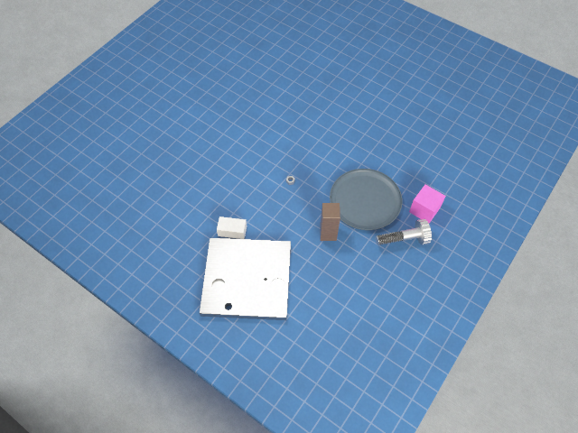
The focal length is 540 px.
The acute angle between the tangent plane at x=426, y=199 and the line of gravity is 90 deg.
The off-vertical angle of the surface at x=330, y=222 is 1 deg.
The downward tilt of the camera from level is 60 deg.
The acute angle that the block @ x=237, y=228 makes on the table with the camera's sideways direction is 8 deg.
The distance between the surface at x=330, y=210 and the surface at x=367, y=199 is 0.141 m.
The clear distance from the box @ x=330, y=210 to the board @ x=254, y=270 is 0.057 m.
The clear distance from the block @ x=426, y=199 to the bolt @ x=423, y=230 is 0.016 m.
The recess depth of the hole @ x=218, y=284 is 0.008 m.
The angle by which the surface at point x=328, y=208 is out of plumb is 90 deg.
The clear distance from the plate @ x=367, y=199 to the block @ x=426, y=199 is 0.017 m.
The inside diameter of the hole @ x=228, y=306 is 0.014 m.
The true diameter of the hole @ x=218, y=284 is 0.025 m.
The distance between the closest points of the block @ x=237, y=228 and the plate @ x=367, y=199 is 0.171 m.
